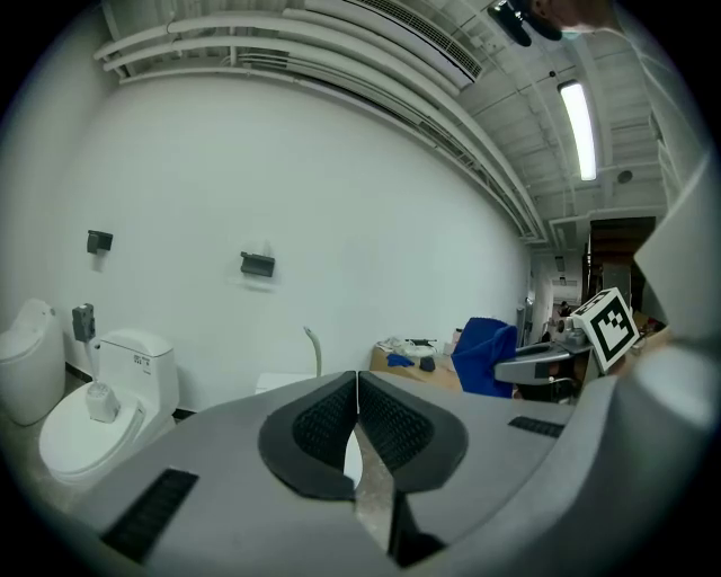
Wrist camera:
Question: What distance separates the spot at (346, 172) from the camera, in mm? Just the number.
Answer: 990

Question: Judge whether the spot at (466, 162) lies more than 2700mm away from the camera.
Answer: No.

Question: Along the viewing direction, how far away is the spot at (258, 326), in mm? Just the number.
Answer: 825

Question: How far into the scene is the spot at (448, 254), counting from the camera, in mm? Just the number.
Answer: 1412

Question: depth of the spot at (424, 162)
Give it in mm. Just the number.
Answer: 1284

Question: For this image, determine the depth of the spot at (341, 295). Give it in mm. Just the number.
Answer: 1018

